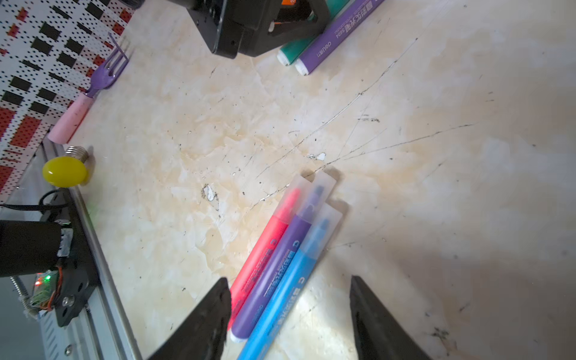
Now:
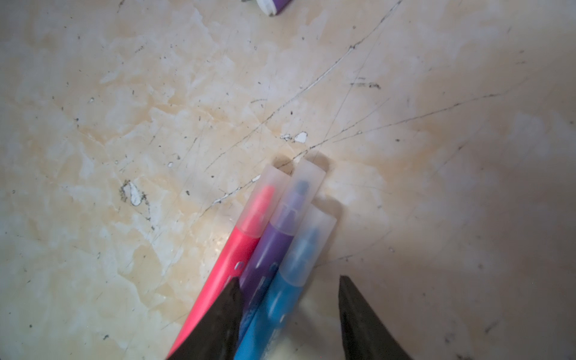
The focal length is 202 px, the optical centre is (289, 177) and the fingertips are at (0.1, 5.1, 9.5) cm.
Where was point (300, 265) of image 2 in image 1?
[314, 244]
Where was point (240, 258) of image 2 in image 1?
[274, 237]
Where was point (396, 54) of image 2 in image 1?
[392, 97]
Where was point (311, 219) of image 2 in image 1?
[323, 212]
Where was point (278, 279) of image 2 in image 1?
[299, 252]
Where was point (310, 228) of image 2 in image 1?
[322, 218]
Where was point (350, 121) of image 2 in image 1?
[356, 145]
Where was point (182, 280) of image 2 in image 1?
[235, 252]
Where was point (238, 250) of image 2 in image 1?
[274, 231]
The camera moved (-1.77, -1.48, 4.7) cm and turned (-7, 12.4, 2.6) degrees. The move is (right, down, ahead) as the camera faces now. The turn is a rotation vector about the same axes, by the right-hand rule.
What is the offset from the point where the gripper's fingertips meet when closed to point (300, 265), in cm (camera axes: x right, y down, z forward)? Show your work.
Match in image 1: (314, 244)
Lens distortion: small
Without the rotation = (314, 244) rotated by (7, -12.4, -2.6) degrees = (272, 217)
Disparity in y = 217 − 265 = -48 px
Pixels from centre = 217 − 177 = 40 px
Depth = (focal length × move down − pixels from centre × move ahead) / disparity = (202 × (-1.48) − 40 × 4.7) / (-48) = (-298.96 − 188) / (-48) = -486.96 / (-48) = 10.1 cm
Right of the camera ≈ 0.5 cm
Down from the camera ≈ 4.1 cm
From the fingertips = (right, down, depth) − fingertips = (0.5, 4.1, 10.1) − (0.1, 5.1, 9.5) = (0.4, -1.0, 0.6) cm
Between the fingers? maybe
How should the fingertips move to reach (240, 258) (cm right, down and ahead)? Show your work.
Match in image 1: (274, 237)
Lens distortion: small
Without the rotation = (274, 237) rotated by (7, -12.4, -2.6) degrees = (232, 214)
Disparity in y = 214 − 258 = -44 px
Pixels from centre = 214 − 177 = 37 px
Depth = (focal length × move down − pixels from centre × move ahead) / disparity = (202 × (-1.48) − 37 × 4.7) / (-44) = (-298.96 − 173.9) / (-44) = -472.86 / (-44) = 10.7 cm
Right of the camera ≈ -2.6 cm
Down from the camera ≈ 4.0 cm
From the fingertips = (right, down, depth) − fingertips = (-2.6, 4.0, 10.7) − (0.1, 5.1, 9.5) = (-2.7, -1.1, 1.2) cm
Between the fingers? no
